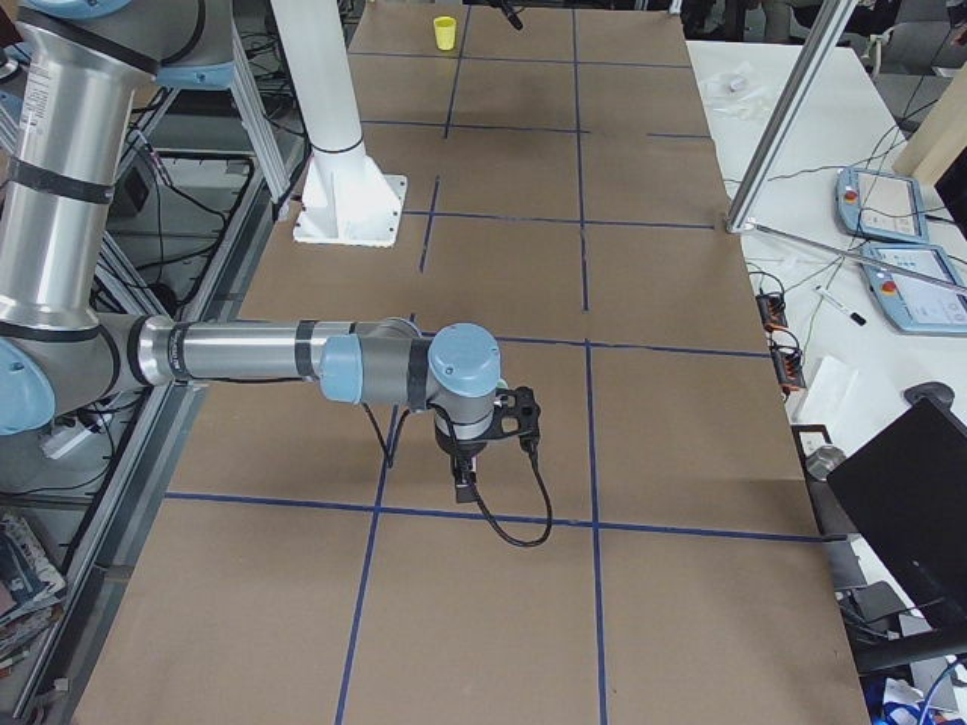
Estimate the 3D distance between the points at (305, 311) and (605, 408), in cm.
71.0
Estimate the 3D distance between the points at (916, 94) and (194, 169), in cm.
346.8
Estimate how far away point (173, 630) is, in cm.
91.1
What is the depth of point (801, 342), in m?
1.343
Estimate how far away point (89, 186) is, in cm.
56.7
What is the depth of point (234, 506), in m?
1.028
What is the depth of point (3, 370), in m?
0.552
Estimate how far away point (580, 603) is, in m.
0.932
